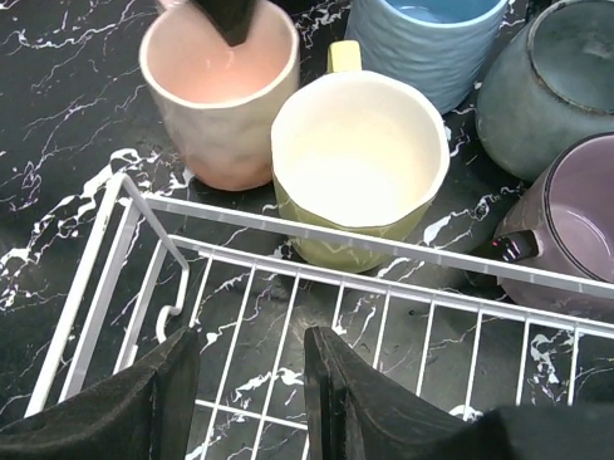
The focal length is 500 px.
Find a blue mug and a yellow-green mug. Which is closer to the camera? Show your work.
Blue mug: at (423, 29), depth ≈ 28.0 cm
Yellow-green mug: at (359, 142), depth ≈ 23.9 cm
Compare the depths: 23.9 < 28.0
Closer to the camera: yellow-green mug
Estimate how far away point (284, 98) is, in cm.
27.0
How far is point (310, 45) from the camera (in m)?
0.379
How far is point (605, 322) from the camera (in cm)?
31.3
